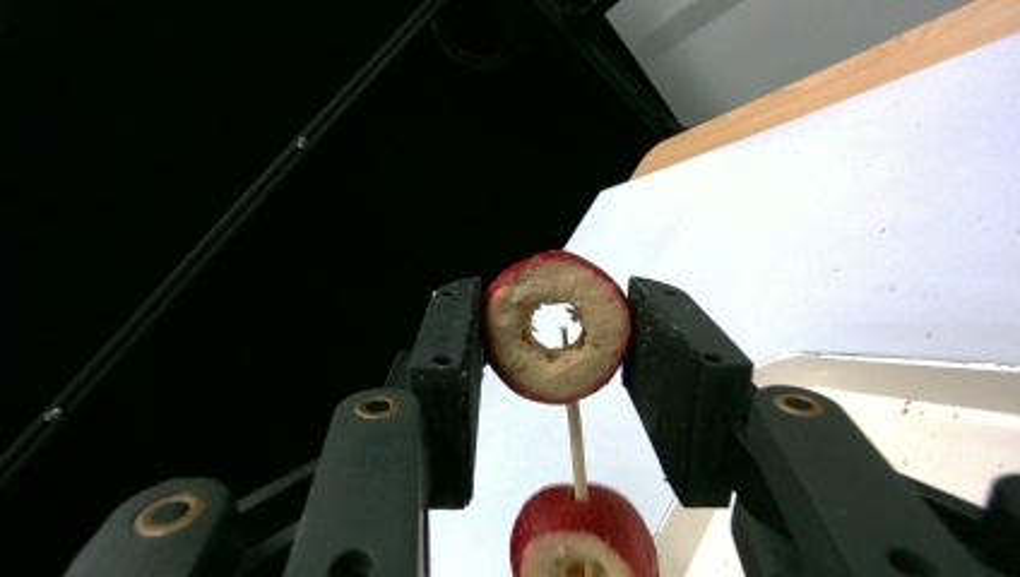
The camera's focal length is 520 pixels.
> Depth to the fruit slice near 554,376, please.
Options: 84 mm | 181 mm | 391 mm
84 mm
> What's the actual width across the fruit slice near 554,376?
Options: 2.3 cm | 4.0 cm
2.3 cm
